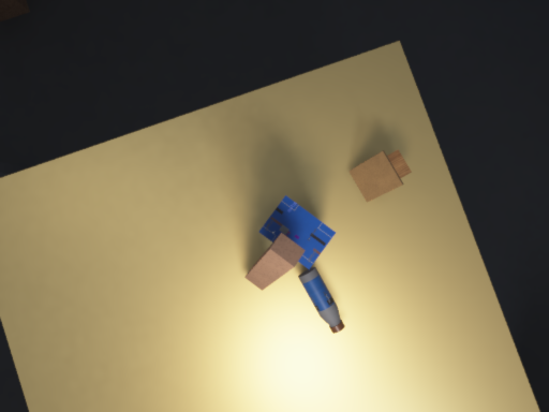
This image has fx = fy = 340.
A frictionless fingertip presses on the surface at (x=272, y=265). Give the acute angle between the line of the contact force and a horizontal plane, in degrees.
25
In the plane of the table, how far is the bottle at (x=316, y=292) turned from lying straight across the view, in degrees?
61
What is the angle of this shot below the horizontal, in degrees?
87
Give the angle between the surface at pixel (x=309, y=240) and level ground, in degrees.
0
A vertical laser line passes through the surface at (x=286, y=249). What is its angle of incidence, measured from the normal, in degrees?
25
